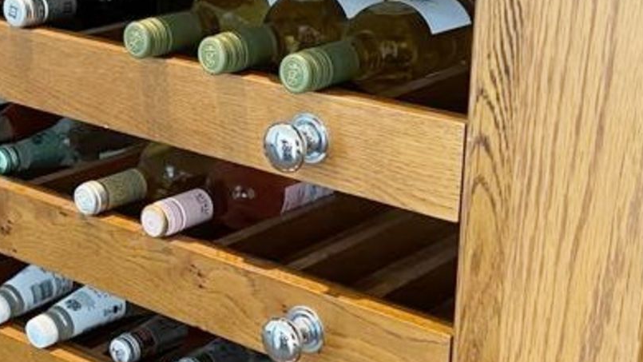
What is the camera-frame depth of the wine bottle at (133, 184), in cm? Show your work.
Edge pixels: (75, 209), (210, 160)
Real size across the line of sight ≈ 13.3 cm
Size in the image = √((210 - 75)² + (209 - 160)²) = 144 px
Focal length ≈ 1280 px
Distance from the camera = focal length × real size / size in the image = 1280 × 13.3 / 144 = 118.2 cm
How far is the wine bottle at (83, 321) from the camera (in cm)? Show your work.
Edge pixels: (27, 339), (124, 299)
Real size across the line of sight ≈ 9.8 cm
Size in the image = √((124 - 27)² + (339 - 299)²) = 105 px
Distance from the camera = focal length × real size / size in the image = 1280 × 9.8 / 105 = 119.5 cm
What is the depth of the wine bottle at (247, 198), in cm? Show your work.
Edge pixels: (148, 236), (319, 184)
Real size across the line of sight ≈ 16.7 cm
Size in the image = √((319 - 148)² + (236 - 184)²) = 179 px
Distance from the camera = focal length × real size / size in the image = 1280 × 16.7 / 179 = 119.4 cm
